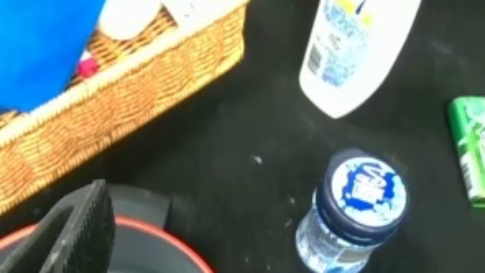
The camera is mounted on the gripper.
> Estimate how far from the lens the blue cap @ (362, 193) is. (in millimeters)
about 274 millimeters
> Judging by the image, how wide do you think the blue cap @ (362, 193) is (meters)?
about 0.045 meters
